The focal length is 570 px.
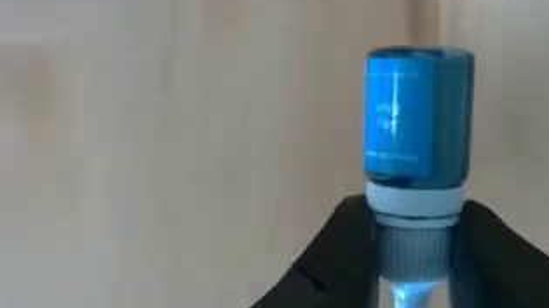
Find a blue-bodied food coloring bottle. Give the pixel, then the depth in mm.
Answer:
(417, 122), 84 mm

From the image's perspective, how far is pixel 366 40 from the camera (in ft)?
0.393

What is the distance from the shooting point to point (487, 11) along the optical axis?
11.3cm

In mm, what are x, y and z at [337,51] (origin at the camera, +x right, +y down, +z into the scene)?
(14, -22, 122)

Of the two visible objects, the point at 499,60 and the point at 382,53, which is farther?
the point at 499,60

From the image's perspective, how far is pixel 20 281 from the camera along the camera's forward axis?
14.9cm

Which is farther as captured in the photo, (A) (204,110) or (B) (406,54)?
(A) (204,110)

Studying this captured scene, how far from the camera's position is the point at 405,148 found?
8.6cm

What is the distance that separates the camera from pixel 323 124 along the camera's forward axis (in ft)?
0.411

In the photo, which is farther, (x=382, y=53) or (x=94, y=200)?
(x=94, y=200)

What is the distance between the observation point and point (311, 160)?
0.128 metres

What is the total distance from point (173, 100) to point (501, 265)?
0.084 meters

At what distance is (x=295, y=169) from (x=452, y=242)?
46 mm

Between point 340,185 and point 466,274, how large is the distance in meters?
0.047

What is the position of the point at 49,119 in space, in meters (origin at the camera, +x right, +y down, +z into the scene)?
(-0.051, -0.008, 0.140)

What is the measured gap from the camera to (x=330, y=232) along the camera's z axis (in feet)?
0.293

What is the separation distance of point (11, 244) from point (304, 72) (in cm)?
8.3

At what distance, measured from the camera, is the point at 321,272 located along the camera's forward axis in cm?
7.5
